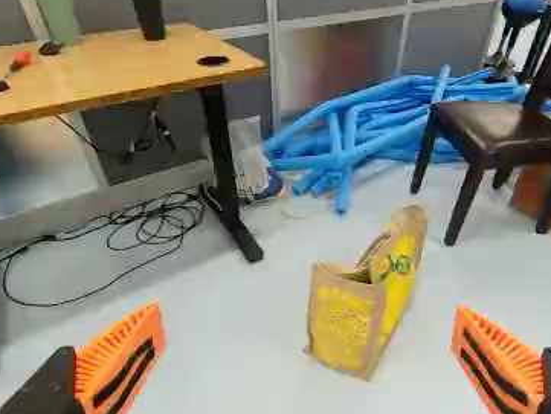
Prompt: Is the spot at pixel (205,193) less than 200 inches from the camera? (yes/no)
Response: yes

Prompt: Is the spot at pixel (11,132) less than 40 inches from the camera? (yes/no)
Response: no

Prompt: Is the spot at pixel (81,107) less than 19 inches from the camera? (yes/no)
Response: no

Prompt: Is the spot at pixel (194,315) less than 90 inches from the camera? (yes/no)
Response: yes

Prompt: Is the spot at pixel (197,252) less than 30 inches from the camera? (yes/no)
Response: no

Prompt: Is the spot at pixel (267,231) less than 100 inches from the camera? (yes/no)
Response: yes

